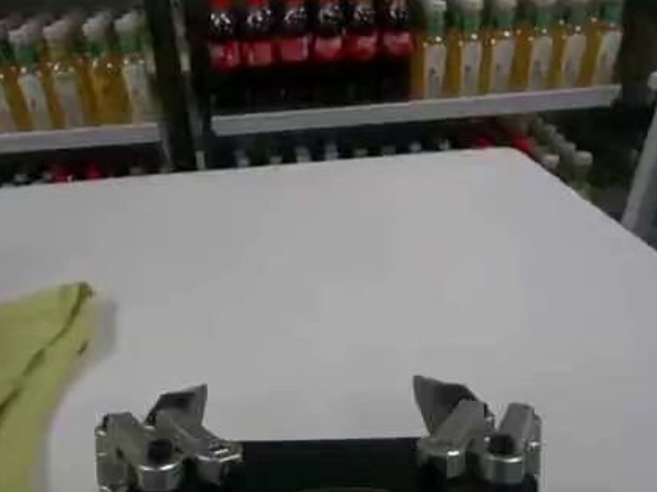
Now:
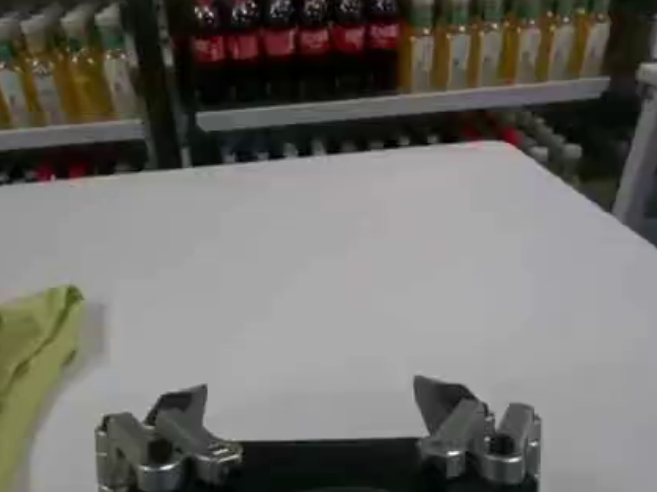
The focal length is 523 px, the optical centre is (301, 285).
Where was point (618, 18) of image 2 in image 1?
[630, 26]
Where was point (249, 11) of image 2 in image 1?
[264, 18]
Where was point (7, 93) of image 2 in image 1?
[28, 97]
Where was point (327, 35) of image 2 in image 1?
[340, 42]
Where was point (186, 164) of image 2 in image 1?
[200, 167]
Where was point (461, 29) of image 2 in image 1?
[473, 36]
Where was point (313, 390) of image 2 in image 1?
[318, 384]
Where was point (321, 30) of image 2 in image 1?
[334, 37]
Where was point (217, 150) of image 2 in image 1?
[231, 153]
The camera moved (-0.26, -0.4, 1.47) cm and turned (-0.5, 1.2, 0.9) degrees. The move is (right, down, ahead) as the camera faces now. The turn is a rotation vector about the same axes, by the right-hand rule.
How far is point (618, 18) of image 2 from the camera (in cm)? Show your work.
In image 1: (630, 26)
Lens distortion: small
Without the rotation = (630, 26) rotated by (0.5, -1.2, -0.9) degrees = (612, 19)
Disparity in x = 612 - 618 = -6 px, too small to triangulate
Estimated depth: about 104.9 cm
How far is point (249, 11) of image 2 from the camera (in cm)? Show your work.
In image 1: (264, 18)
Lens distortion: small
Without the rotation = (264, 18) rotated by (0.5, -1.2, -0.9) degrees = (249, 12)
Disparity in y = 12 - 11 = 1 px, too small to triangulate
Estimated depth: about 101.7 cm
